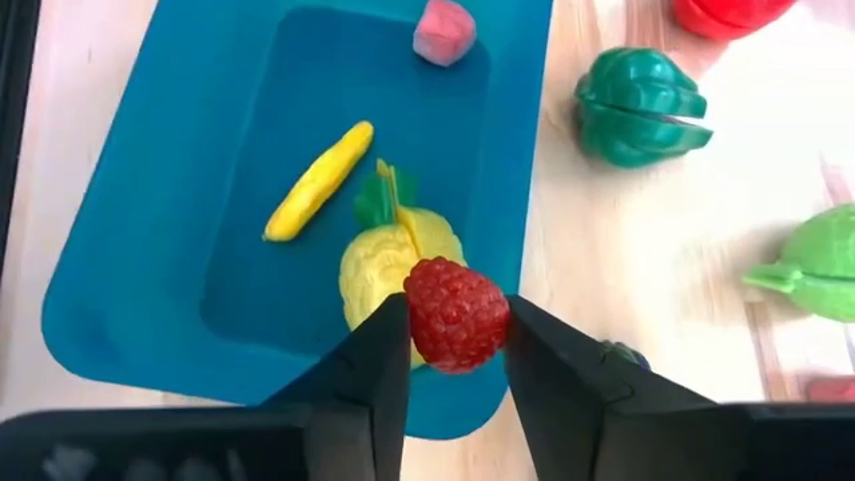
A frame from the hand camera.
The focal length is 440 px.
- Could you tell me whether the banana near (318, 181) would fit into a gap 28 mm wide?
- Yes.
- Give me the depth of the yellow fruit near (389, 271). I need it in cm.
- Approx. 14.6 cm.
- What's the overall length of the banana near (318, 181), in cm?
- Approx. 6.7 cm.
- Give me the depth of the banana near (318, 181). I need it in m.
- Approx. 0.180 m.
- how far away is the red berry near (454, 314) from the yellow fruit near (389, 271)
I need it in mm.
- Approx. 54 mm.
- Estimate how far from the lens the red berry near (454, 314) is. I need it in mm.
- Approx. 96 mm.
